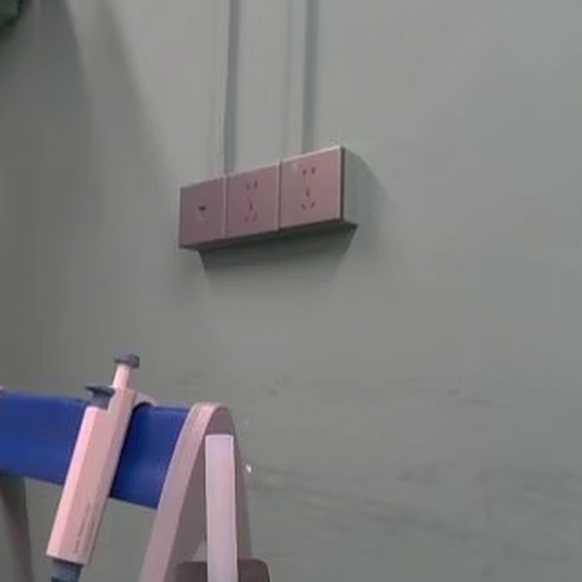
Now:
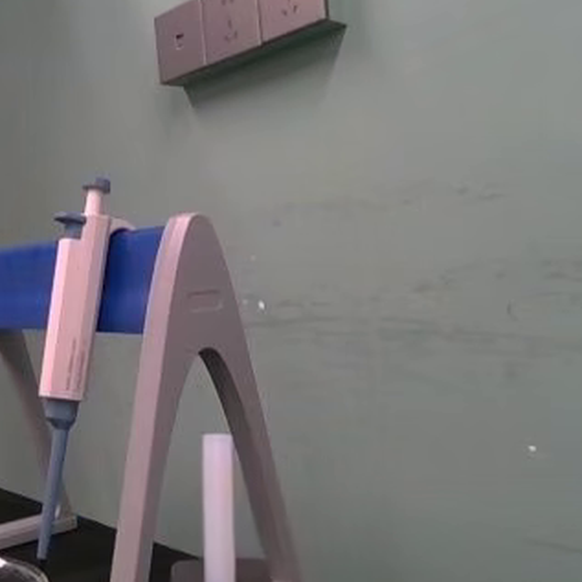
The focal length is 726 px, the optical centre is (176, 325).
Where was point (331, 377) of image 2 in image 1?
[310, 550]
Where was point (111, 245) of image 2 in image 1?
[133, 417]
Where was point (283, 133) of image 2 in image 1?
[289, 310]
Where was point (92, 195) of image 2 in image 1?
[122, 369]
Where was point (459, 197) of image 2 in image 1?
[449, 398]
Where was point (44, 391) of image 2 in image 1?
[53, 551]
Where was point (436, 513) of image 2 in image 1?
out of view
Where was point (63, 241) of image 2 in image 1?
[90, 409]
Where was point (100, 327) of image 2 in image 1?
[112, 494]
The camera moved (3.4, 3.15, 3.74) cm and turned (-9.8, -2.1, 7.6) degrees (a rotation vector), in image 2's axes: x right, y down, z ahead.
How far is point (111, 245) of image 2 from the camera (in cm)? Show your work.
Match in image 1: (133, 417)
Lens distortion: small
Without the rotation = (133, 417) rotated by (9.8, 2.1, -7.6) degrees = (164, 296)
Parallax in x = 164 - 111 = 53 px
Pixels from centre = 164 - 176 = -12 px
Depth = (focal length · move right - pixels from centre · move ahead) / parallax = (726 · 3.4 - (-12) · 3.74) / 53 = (2468.4 - (-44.88)) / 53 = 2513.28 / 53 = 47.4 cm
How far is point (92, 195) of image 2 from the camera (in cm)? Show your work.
Match in image 1: (122, 369)
Lens distortion: small
Without the rotation = (122, 369) rotated by (9.8, 2.1, -7.6) degrees = (147, 250)
Parallax in x = 147 - 92 = 55 px
Pixels from centre = 147 - 176 = -29 px
Depth = (focal length · move right - pixels from centre · move ahead) / parallax = (726 · 3.4 - (-29) · 3.74) / 55 = (2468.4 - (-108.46)) / 55 = 2576.86 / 55 = 46.9 cm
